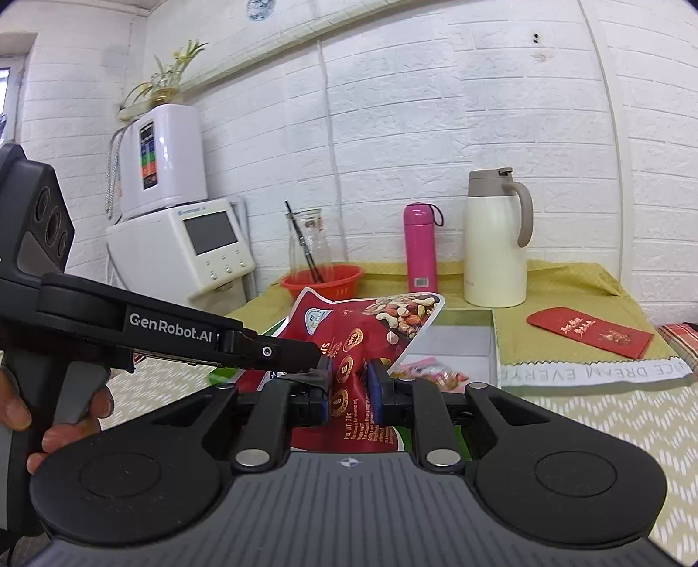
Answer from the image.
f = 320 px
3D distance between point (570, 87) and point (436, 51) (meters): 0.312
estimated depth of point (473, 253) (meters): 0.589
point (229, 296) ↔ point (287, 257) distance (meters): 0.198
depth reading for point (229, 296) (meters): 0.872
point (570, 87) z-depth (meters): 0.485
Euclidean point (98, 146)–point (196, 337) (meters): 1.213
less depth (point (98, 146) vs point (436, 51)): point (436, 51)
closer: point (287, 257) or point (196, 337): point (196, 337)
